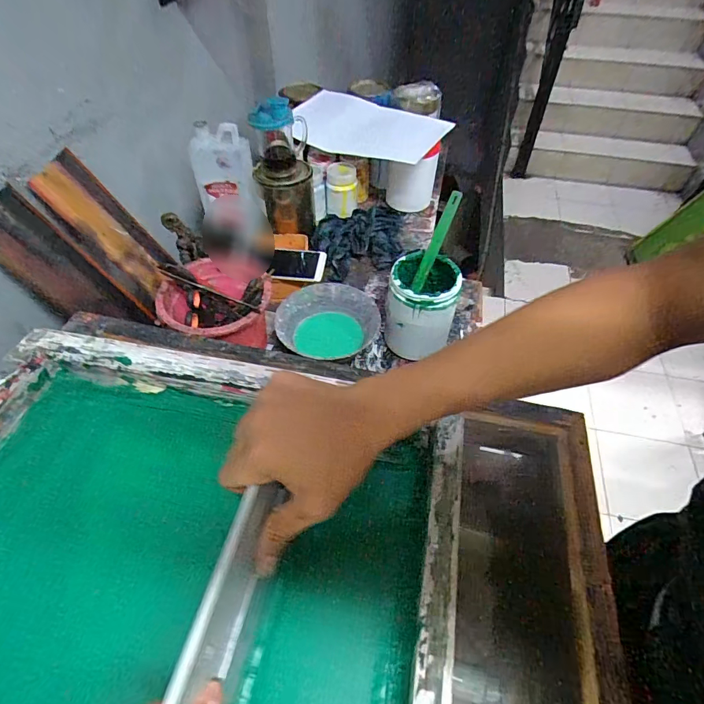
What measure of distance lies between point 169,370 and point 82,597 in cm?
19.6

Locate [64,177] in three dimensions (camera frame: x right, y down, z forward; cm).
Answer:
(-38.3, -23.3, 56.5)

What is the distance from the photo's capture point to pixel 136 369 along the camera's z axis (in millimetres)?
423

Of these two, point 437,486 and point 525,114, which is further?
point 525,114

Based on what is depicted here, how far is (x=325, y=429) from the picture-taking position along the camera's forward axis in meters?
0.287

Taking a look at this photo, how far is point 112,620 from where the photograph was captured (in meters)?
0.321

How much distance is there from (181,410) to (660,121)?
283.3 centimetres

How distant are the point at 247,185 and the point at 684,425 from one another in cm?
159.0

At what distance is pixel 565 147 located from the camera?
231.5cm

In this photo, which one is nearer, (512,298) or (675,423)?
(675,423)

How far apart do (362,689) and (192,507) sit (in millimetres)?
193

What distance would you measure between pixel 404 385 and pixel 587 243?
237.6 cm

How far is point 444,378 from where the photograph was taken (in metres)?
0.321

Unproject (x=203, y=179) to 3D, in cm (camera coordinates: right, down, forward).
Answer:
(-26.7, -31.0, 76.2)

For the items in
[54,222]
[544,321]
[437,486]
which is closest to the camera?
[544,321]

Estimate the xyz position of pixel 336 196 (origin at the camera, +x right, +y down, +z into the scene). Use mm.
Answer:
(-33, -325, 887)

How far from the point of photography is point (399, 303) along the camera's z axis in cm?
59.5

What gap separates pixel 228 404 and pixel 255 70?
1.086 metres

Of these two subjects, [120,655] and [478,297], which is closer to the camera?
[120,655]

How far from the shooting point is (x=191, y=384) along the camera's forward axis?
1.406 ft

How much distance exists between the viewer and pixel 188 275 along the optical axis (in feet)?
1.930

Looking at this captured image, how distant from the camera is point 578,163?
2.365 m

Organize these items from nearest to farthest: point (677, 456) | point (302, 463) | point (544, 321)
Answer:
point (302, 463), point (544, 321), point (677, 456)
